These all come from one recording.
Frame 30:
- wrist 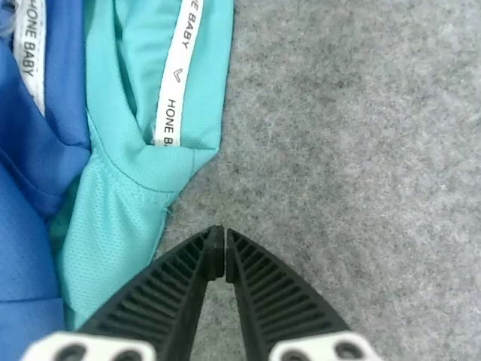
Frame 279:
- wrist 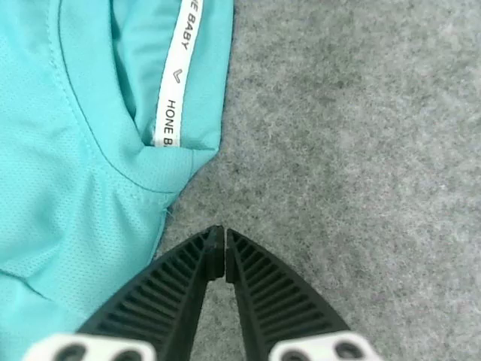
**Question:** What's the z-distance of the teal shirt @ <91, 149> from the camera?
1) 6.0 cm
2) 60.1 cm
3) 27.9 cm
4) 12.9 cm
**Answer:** 4)

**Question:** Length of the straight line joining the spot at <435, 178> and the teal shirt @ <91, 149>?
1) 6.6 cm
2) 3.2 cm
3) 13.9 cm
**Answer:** 3)

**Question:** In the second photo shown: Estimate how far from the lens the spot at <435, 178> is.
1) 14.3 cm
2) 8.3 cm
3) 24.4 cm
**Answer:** 1)

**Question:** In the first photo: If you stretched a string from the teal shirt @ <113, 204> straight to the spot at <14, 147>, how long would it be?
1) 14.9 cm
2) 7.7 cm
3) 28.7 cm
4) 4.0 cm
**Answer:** 4)

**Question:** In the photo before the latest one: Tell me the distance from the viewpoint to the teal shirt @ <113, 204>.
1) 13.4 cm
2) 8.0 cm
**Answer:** 1)

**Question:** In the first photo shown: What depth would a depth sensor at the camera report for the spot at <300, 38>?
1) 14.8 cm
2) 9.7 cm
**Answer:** 1)

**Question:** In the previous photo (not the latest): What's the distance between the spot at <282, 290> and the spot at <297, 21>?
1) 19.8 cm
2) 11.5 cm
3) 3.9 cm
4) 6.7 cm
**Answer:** 2)

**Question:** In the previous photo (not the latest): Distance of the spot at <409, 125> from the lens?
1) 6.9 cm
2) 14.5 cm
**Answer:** 2)

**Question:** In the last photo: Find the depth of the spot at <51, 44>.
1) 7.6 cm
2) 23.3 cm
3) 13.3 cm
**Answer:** 3)

